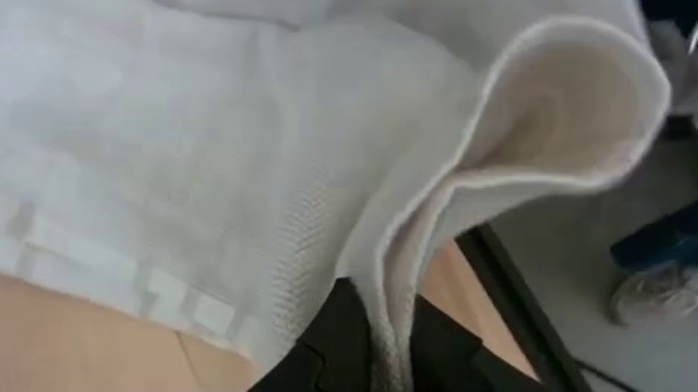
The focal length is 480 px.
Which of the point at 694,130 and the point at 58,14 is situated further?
the point at 694,130

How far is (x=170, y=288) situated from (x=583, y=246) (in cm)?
96.0

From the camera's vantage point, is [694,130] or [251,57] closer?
[251,57]

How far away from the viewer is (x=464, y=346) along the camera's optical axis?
72mm

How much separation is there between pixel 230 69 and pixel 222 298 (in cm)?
11.5

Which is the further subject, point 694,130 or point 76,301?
point 694,130

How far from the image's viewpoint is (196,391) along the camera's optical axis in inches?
8.36

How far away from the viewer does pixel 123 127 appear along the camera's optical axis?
237 millimetres

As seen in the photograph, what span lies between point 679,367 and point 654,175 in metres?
0.388

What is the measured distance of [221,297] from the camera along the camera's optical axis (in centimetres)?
21.5

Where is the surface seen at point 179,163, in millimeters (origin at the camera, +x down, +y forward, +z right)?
(-16, 233, -83)

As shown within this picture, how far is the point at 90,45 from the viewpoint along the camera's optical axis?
0.247m

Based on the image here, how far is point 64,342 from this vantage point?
0.213 m

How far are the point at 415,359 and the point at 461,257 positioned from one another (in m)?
0.179

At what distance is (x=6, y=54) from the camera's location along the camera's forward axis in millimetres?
242

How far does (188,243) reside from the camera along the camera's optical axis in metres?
0.222

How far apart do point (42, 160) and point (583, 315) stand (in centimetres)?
98.1

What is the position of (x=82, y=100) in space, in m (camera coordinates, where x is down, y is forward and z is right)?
(-0.049, 0.240, -0.137)

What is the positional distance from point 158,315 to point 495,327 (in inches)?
6.32

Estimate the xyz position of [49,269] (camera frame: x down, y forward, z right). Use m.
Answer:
(0.034, 0.216, -0.142)

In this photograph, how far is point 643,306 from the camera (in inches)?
36.01
